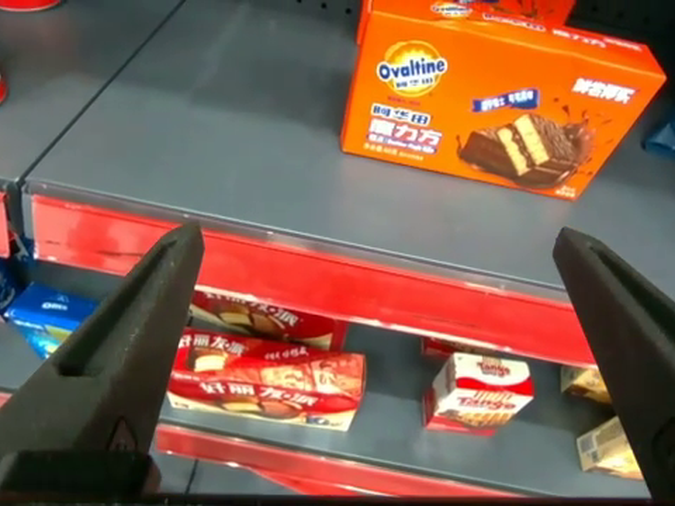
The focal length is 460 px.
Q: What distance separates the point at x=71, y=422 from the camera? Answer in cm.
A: The depth is 6.8 cm.
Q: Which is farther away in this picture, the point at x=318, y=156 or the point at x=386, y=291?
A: Looks like the point at x=318, y=156.
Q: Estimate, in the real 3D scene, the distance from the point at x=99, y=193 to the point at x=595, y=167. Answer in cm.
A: approx 31.5 cm
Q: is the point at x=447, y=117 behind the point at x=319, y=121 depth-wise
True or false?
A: False
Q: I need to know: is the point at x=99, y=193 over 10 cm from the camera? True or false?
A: True
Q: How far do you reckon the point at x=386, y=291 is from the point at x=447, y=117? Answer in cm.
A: ~11.7 cm
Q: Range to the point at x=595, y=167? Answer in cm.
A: The camera is 30.7 cm from the point at x=595, y=167.
